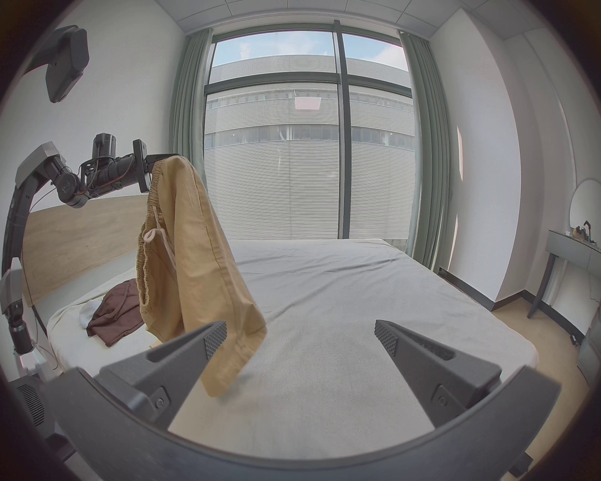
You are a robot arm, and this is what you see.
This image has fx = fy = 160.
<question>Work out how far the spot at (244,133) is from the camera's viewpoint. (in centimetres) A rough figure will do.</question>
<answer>137</answer>
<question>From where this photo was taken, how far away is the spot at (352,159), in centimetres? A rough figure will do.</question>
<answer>135</answer>
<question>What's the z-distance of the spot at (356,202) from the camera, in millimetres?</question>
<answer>1442</answer>
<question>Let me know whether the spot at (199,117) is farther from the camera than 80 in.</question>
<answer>no</answer>
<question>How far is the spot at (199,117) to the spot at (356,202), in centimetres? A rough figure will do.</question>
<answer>171</answer>
